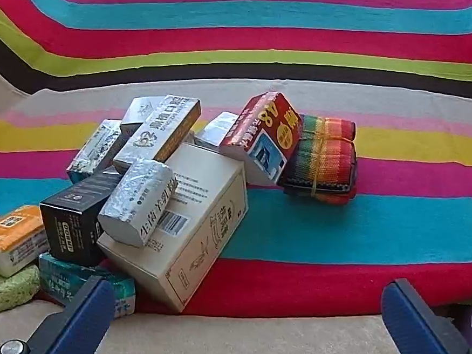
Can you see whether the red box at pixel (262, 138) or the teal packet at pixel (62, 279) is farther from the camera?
red box
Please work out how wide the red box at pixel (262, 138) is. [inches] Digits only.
1.8
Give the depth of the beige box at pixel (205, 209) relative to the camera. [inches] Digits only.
7.6
